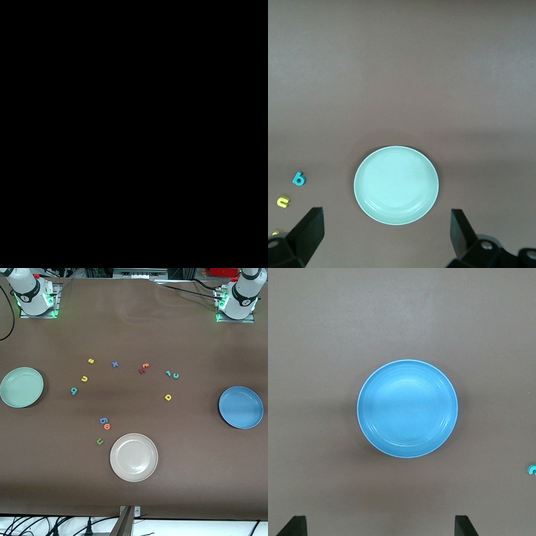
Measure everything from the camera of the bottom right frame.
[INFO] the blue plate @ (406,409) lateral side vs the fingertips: right
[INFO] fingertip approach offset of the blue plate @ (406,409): 0.355 metres
